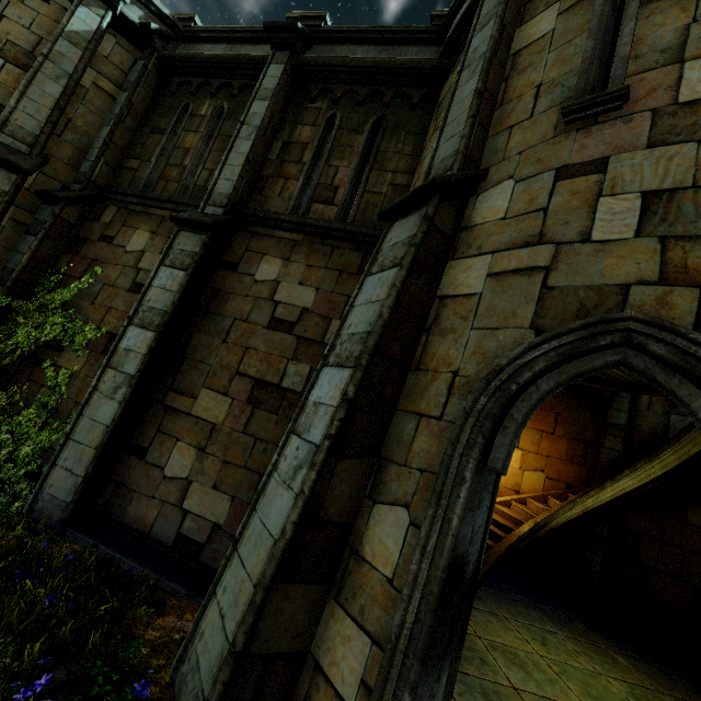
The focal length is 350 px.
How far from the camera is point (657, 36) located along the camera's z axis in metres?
3.22

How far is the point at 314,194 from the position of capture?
21.9ft

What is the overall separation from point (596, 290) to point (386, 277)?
1855mm

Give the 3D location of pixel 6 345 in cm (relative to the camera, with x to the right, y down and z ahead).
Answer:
(-633, -9, 644)

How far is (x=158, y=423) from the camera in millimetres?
5641

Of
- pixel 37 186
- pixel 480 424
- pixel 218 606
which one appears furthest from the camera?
pixel 37 186

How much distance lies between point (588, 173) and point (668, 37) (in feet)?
4.70

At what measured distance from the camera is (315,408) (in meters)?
3.53

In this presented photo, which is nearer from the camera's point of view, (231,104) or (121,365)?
(121,365)

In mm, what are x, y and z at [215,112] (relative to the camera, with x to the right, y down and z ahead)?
(-3005, -5291, 7785)

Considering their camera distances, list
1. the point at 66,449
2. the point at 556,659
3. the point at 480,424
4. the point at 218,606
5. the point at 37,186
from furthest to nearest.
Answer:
the point at 37,186
the point at 556,659
the point at 66,449
the point at 218,606
the point at 480,424

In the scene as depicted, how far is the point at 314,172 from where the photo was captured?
705 cm

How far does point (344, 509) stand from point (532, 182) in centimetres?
368

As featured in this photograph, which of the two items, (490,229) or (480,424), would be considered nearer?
(480,424)

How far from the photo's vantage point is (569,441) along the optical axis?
33.4ft

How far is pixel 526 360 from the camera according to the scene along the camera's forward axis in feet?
8.96

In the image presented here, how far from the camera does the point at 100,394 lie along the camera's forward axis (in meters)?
5.43

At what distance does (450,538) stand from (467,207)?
136 inches

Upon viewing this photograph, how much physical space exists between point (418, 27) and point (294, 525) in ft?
29.2

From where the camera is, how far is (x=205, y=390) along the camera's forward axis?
5.70m

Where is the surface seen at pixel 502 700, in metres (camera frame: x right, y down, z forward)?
(1.94, 4.49, 4.49)

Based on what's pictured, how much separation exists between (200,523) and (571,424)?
1012 cm

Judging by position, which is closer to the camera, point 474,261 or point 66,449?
point 474,261
